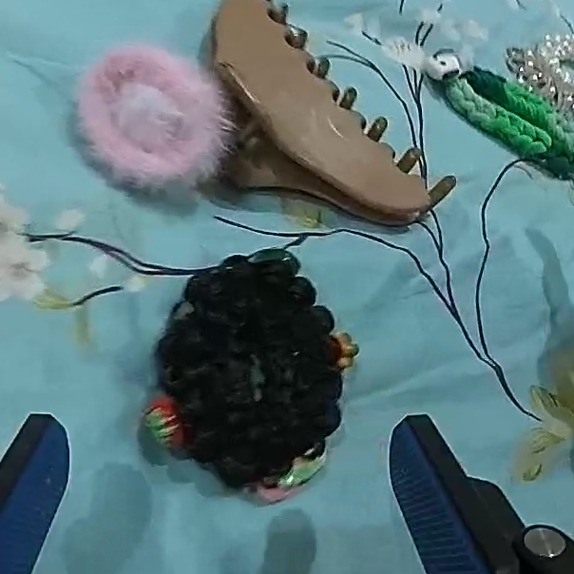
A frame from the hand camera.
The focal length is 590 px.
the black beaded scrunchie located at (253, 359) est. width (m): 0.052
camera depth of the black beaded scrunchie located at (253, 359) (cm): 15.7
